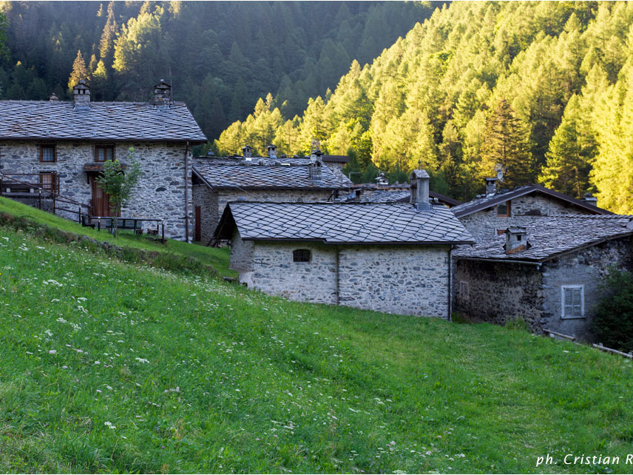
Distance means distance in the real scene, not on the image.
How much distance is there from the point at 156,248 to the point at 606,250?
16329 mm

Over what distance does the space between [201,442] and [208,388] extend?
4.93ft

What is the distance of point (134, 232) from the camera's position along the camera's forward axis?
22.9 m

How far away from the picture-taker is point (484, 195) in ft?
106

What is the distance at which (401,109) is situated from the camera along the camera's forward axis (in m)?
74.2

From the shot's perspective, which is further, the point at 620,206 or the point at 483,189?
the point at 483,189

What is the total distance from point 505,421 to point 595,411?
192 cm

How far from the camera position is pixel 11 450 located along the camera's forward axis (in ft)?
14.6

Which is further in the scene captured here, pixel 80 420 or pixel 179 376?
pixel 179 376

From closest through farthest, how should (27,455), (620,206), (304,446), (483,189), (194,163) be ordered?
(27,455) < (304,446) < (194,163) < (620,206) < (483,189)

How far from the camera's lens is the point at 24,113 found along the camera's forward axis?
1090 inches

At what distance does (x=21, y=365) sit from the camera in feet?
19.2

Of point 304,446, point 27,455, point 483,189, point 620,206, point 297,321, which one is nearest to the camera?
point 27,455

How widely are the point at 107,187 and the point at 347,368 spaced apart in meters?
16.5

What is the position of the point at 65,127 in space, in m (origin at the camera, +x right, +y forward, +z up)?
(-12.31, 26.75, 5.38)

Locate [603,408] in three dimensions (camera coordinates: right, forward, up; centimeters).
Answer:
(520, 991, -310)

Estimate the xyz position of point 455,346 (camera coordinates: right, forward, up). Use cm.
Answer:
(375, 1473, -294)

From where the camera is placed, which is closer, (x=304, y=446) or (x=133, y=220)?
(x=304, y=446)

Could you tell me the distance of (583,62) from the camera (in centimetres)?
6124

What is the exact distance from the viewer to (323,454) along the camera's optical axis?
20.8 feet

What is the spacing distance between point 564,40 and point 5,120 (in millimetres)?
62363

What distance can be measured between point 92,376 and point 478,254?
1838 centimetres

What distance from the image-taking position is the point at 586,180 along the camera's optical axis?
51.4 meters
